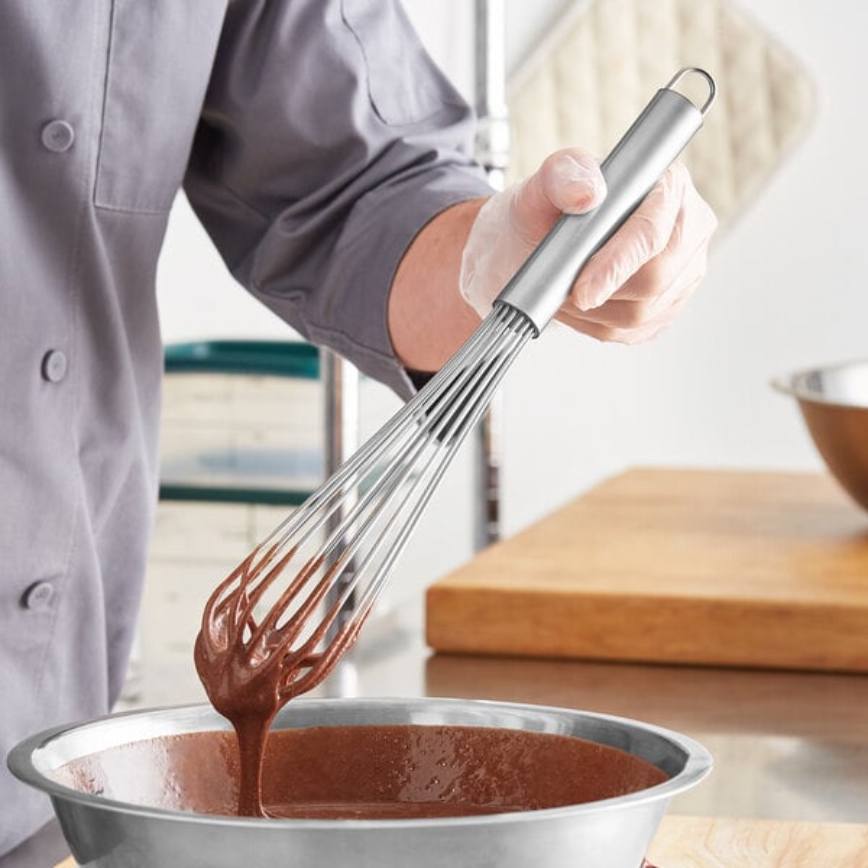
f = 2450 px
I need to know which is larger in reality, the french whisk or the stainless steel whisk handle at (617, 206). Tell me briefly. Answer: the french whisk
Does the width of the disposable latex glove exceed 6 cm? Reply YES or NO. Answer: YES
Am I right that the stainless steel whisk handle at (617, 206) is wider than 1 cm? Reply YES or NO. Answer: YES
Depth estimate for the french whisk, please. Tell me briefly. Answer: Approximately 101.1 cm.
